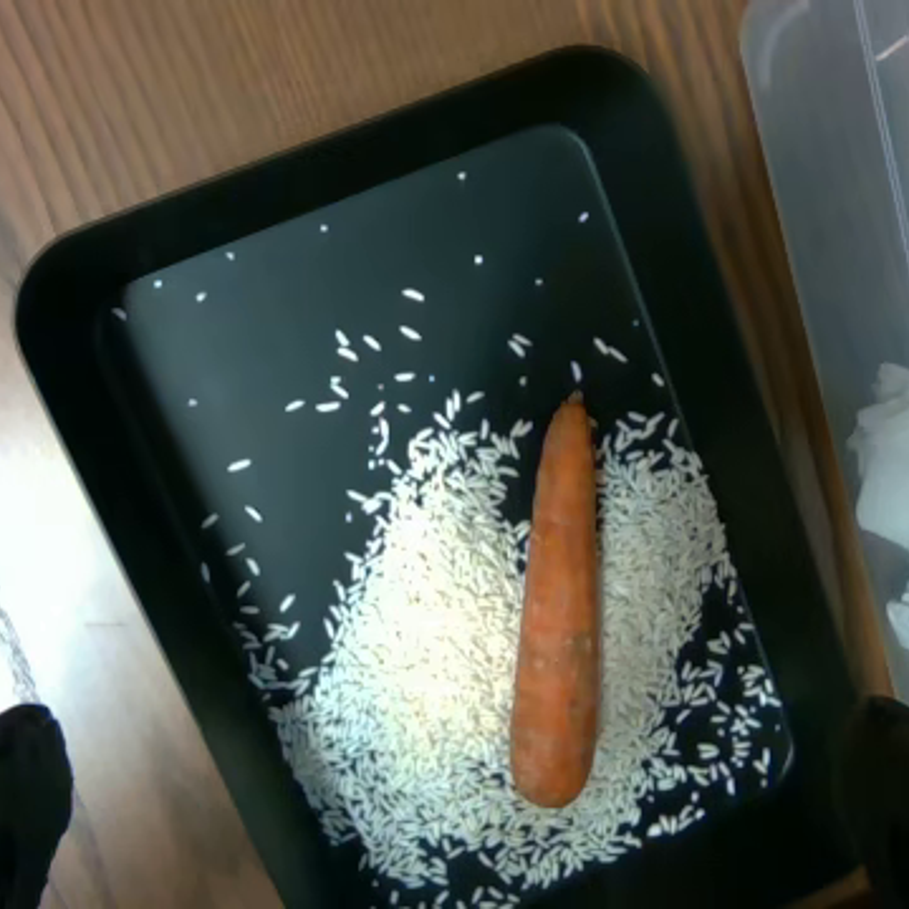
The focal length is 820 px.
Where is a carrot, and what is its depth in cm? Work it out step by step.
Position in the image: (559, 635)
Endpoints: (547, 807), (583, 409)
Apparent span = √((583 - 547)² + (807 - 409)²) = 400 px
True span ≈ 12.8 cm
Distance = focal length × true span / apparent span = 820 × 12.8 / 400 = 26.2 cm
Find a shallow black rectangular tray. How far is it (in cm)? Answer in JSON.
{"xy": [554, 117], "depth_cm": 25.8}
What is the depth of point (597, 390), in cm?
27.3
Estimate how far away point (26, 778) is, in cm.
8.7
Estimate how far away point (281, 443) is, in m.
0.26
